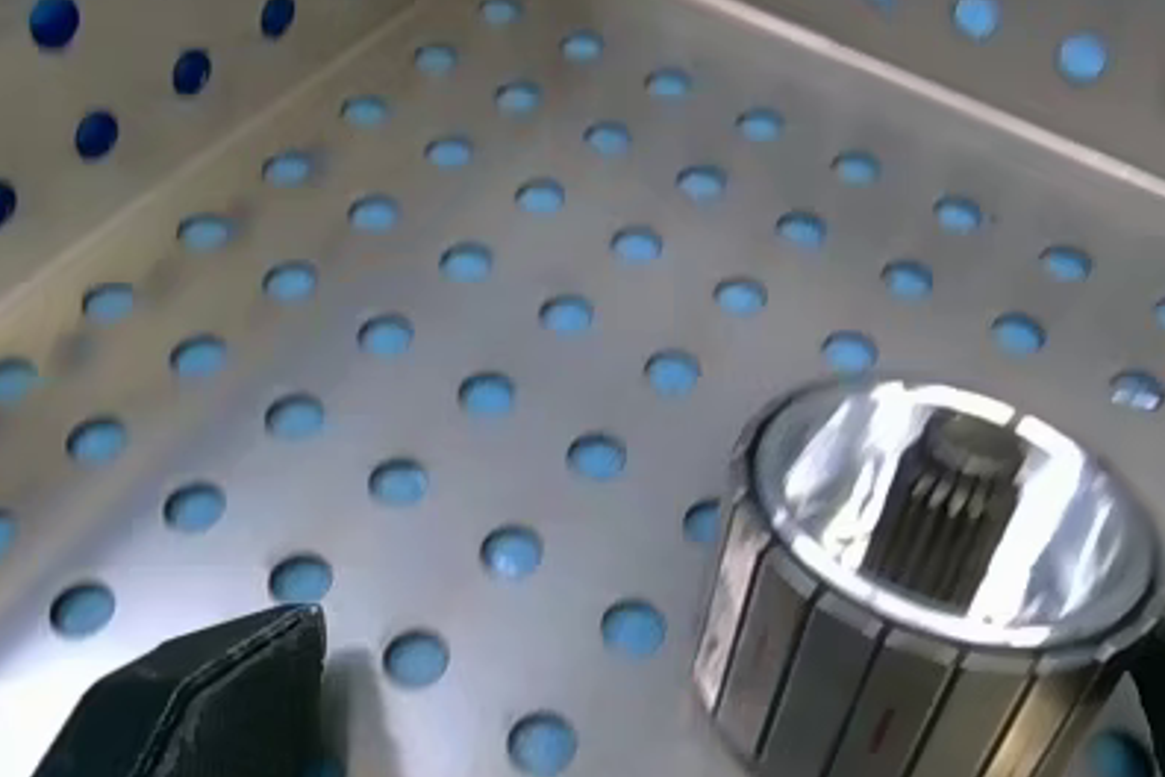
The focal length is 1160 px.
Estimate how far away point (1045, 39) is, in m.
0.146
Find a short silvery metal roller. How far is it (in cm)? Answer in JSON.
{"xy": [939, 578], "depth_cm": 8.8}
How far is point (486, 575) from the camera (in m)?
0.113
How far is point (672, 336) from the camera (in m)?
0.130
